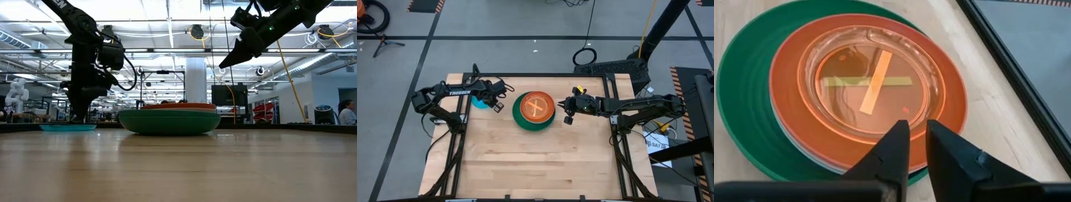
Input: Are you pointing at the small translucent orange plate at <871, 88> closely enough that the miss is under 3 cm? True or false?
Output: False
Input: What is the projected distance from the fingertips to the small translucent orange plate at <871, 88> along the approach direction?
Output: 16.5 cm
